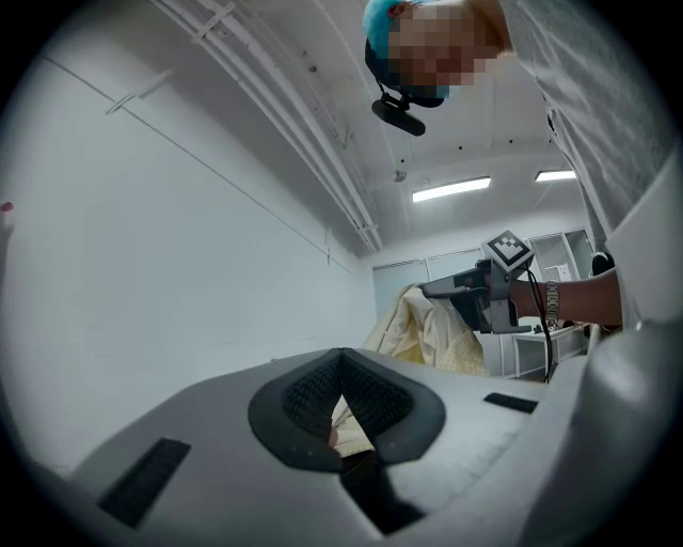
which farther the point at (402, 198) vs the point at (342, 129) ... point at (402, 198)
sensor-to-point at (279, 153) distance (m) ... 1.6
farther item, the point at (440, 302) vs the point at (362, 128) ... point at (362, 128)
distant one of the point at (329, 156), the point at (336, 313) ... point at (336, 313)
